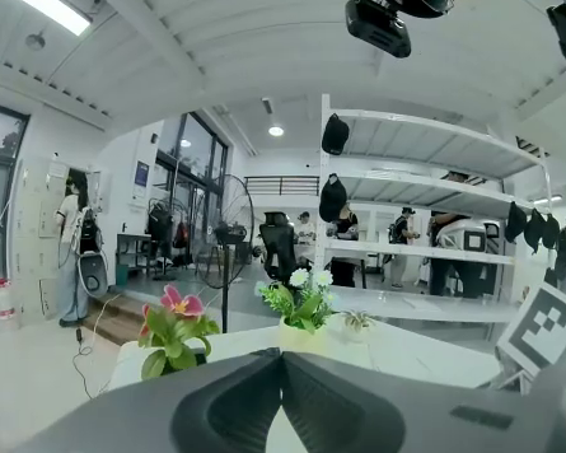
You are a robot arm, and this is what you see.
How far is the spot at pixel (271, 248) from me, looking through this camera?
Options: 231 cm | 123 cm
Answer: 231 cm
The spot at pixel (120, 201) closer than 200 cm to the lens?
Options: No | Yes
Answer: No
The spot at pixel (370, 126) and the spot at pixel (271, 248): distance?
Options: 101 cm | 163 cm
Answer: 163 cm
